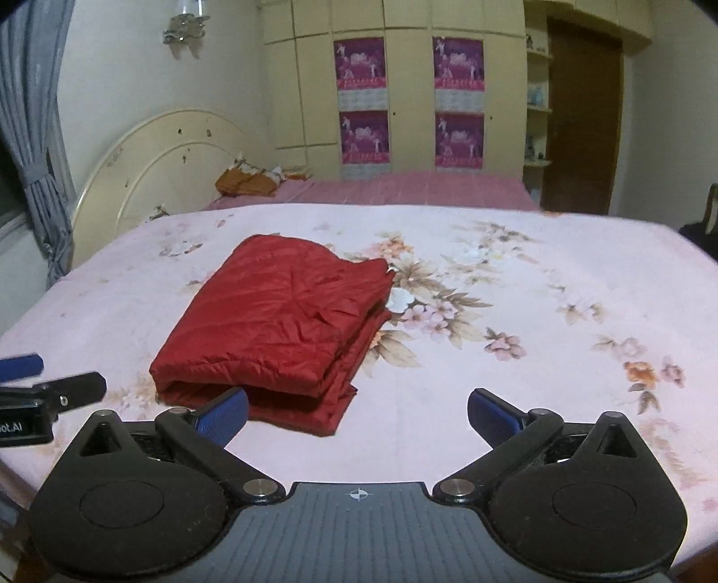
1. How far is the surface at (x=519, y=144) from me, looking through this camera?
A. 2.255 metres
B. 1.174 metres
A
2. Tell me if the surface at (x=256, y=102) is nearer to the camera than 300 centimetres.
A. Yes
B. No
A
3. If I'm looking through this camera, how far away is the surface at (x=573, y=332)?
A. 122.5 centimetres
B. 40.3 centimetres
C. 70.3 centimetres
B
